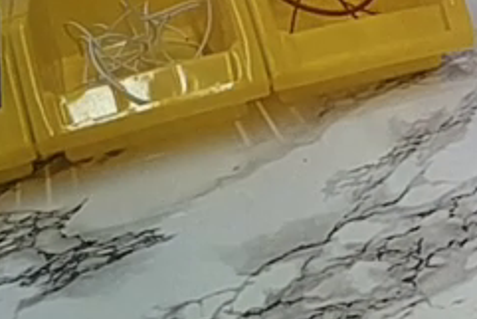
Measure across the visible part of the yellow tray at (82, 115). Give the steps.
True span ≈ 12.1 cm
Edges: (18, 70), (249, 8)
Span in pixels = √((249 - 18)² + (70 - 8)²) = 239 px
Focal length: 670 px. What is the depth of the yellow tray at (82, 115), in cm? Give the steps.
Depth = focal length · true span / span in pixels = 670 · 12.1 / 239 = 33.9 cm
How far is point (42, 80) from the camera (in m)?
0.33
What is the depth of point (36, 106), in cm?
32.3
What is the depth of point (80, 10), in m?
0.46
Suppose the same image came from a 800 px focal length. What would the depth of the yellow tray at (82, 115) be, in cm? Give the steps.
Depth = focal length · true span / span in pixels = 800 · 12.1 / 239 = 40.5 cm
